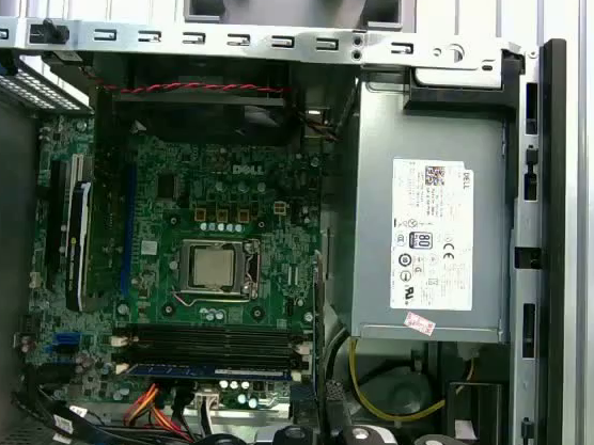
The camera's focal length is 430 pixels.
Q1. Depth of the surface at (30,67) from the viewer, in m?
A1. 0.266 meters

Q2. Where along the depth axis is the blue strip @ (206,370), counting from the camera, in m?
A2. 0.336 meters

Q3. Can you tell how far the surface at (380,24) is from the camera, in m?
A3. 0.349 meters

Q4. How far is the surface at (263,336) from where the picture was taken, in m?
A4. 0.350 meters

